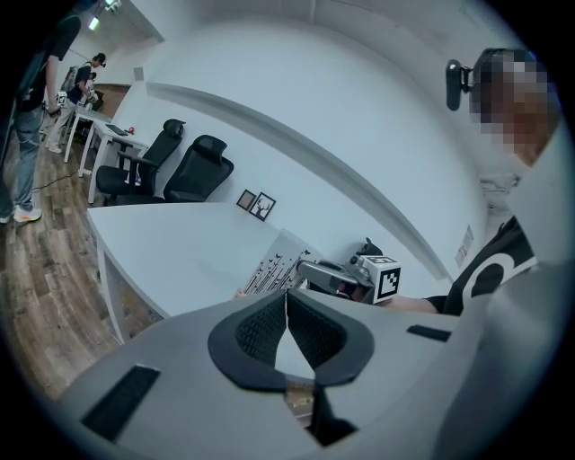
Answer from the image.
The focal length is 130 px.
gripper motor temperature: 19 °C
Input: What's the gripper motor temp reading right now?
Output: The gripper motor is reading 19 °C.
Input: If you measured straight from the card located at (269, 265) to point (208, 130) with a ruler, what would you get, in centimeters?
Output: 139.7
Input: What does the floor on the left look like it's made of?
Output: It looks like wood planks or a wood-effect laminate.
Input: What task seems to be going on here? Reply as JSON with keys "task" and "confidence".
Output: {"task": "someone using a hand-held gripper on a flat patterned item at a white table", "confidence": "medium"}
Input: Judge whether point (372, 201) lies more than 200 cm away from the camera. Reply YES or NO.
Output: NO
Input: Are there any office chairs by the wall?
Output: Yes, black ones.
